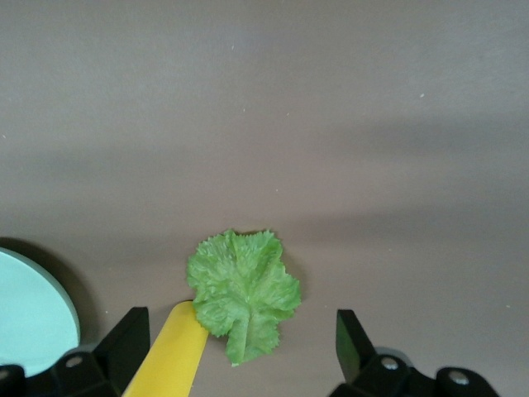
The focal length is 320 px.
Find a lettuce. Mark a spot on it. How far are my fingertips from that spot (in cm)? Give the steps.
Where the fingertips would meet: at (245, 316), depth ≈ 16.4 cm
Lettuce: at (246, 294), depth ≈ 33.3 cm
Forward = object depth - fingertip depth = 33.3 - 16.4 = 16.9 cm
Right of the fingertips ≈ -1.0 cm
Down from the fingertips ≈ 3.8 cm
Total distance = √(forward² + right² + down²) = √(16.9² + (-1.0)² + 3.8²) = 17.4 cm
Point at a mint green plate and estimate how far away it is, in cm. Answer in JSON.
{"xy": [39, 320], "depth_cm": 36.6}
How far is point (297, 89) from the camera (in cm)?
28.7
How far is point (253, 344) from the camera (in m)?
0.359
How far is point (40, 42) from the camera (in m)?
0.286
